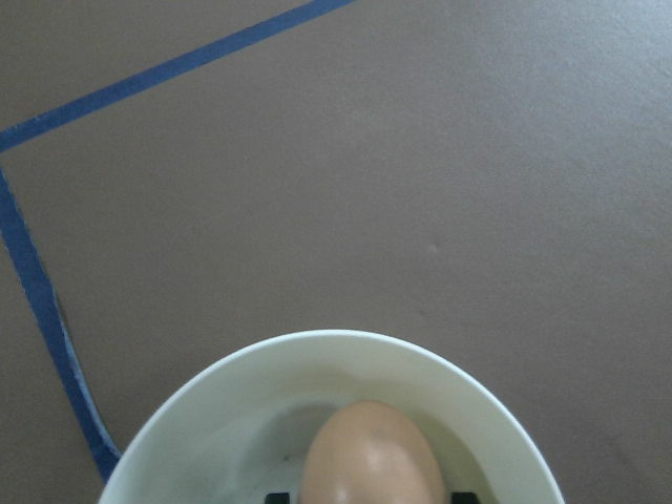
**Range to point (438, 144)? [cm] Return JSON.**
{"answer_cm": 21.9}

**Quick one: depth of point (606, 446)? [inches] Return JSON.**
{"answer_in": 6.9}

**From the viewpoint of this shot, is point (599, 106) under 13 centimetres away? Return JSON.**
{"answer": false}

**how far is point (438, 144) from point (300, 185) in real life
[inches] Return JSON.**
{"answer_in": 2.6}

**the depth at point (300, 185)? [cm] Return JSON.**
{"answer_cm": 20.8}

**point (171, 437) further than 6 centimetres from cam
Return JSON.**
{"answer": true}

